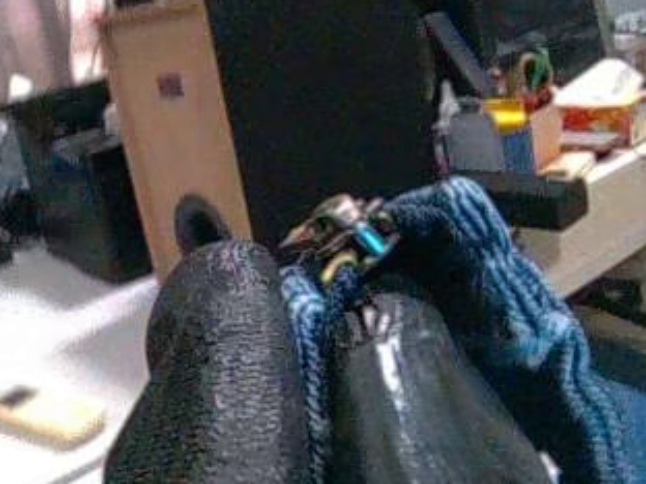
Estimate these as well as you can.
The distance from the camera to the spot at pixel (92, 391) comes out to 30.6 inches.
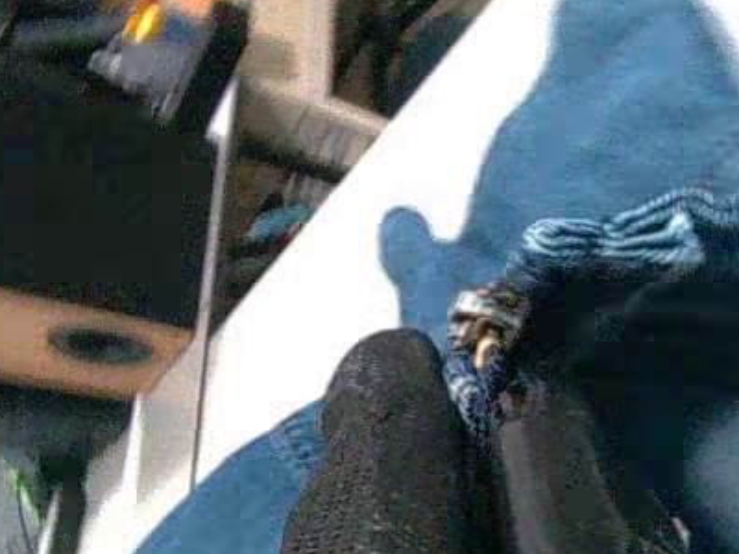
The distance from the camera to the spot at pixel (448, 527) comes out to 2.3 inches.
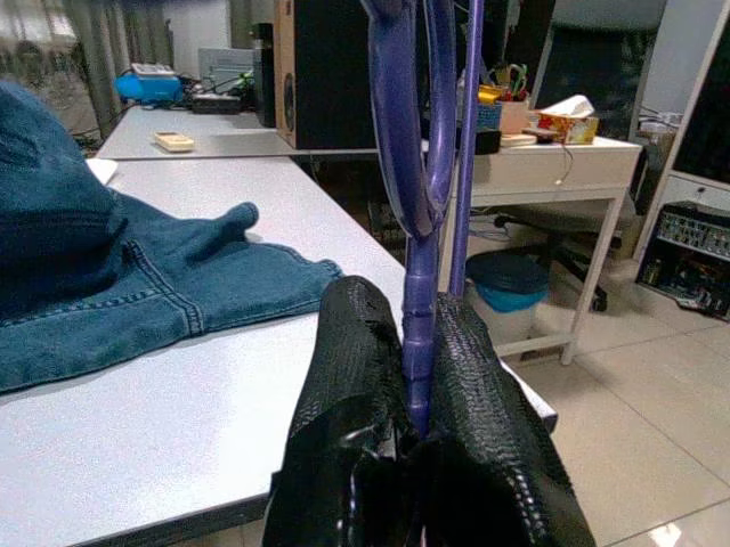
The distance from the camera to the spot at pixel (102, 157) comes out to 30.8 inches.
